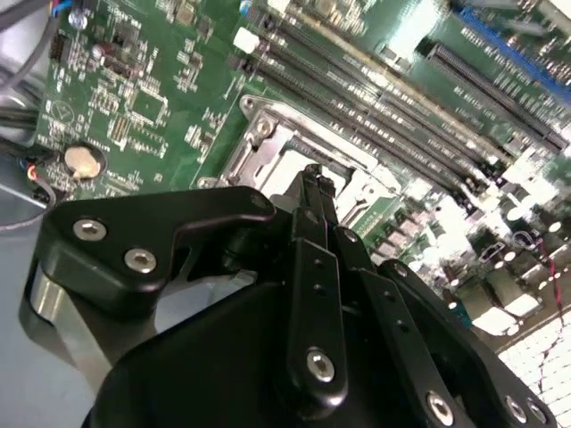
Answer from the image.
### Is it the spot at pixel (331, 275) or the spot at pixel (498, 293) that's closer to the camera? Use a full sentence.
Looking at the spot at pixel (331, 275) and the spot at pixel (498, 293), what sits nearer the lens is the spot at pixel (331, 275).

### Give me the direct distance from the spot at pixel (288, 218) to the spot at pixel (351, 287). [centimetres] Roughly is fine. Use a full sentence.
From the spot at pixel (288, 218) to the spot at pixel (351, 287) it is 3 centimetres.

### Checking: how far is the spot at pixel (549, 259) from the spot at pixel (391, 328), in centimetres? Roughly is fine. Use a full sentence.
In the real scene, the spot at pixel (549, 259) and the spot at pixel (391, 328) are separated by 18 centimetres, point to point.

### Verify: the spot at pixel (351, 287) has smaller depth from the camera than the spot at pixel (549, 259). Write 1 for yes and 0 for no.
1

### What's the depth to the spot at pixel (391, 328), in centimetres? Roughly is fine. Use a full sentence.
The camera depth at the spot at pixel (391, 328) is 8 centimetres.

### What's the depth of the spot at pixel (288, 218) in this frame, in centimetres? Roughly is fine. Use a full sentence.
The distance between the lens and the spot at pixel (288, 218) is 12 centimetres.

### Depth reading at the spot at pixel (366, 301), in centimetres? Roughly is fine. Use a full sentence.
In camera coordinates, the spot at pixel (366, 301) has a depth of 9 centimetres.

